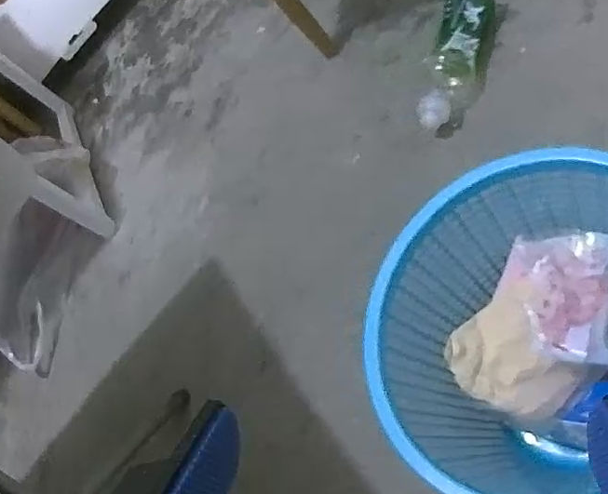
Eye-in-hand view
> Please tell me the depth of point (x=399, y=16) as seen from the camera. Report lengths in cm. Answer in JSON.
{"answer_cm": 81.8}
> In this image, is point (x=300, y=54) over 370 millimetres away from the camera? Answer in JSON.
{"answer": true}
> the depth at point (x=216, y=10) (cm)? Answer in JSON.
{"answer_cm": 113.9}
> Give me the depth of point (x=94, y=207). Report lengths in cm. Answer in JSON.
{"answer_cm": 97.1}
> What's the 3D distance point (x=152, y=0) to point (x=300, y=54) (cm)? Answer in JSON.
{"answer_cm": 69.8}
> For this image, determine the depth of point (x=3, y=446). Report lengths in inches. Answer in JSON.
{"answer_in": 38.4}
